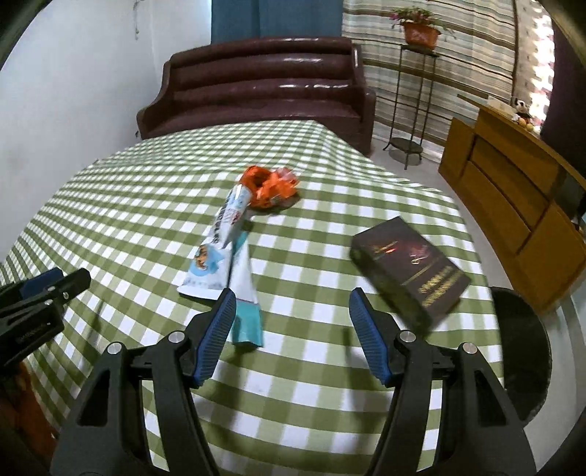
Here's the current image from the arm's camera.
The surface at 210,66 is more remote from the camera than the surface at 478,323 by 56 in.
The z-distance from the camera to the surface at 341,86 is 62 in.
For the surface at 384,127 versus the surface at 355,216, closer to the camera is the surface at 355,216.
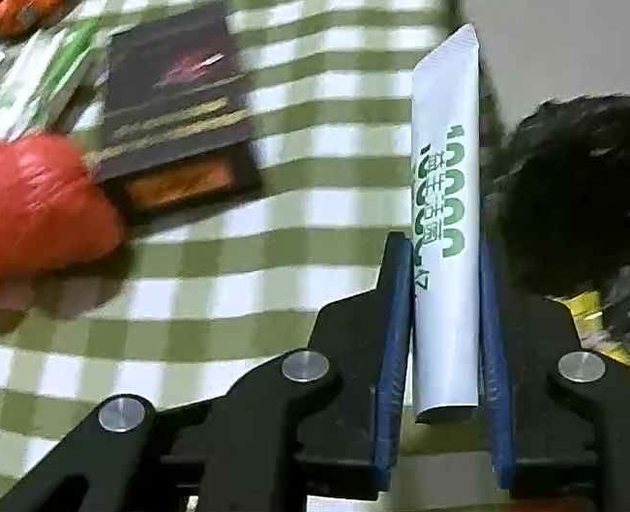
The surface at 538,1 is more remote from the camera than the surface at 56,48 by 36 in.
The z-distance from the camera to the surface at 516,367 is 3 in.
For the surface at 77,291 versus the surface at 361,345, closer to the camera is the surface at 361,345.
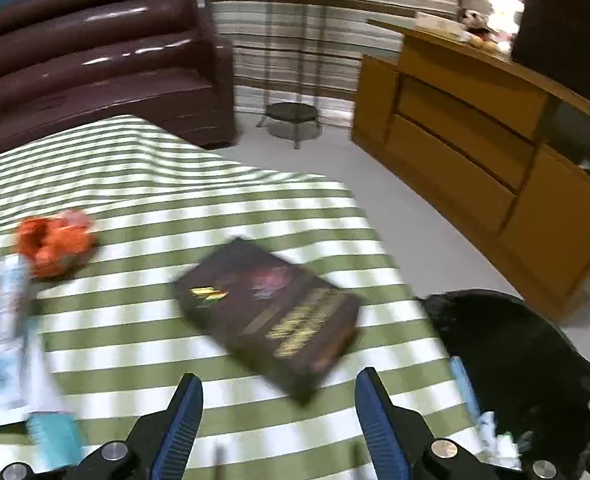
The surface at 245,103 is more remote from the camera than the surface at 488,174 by 37 in.
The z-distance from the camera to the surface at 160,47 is 64 in.
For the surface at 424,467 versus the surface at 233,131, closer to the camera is the surface at 424,467.
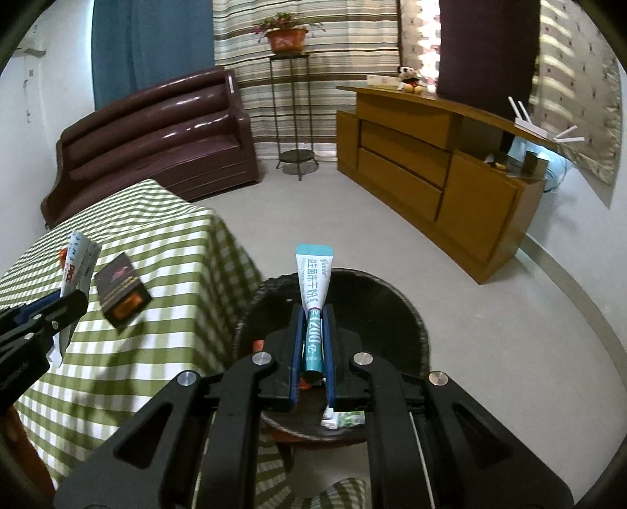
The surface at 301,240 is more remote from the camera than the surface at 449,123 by 19 in.
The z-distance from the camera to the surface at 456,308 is 33 in.
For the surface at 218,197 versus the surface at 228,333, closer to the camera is the surface at 228,333.
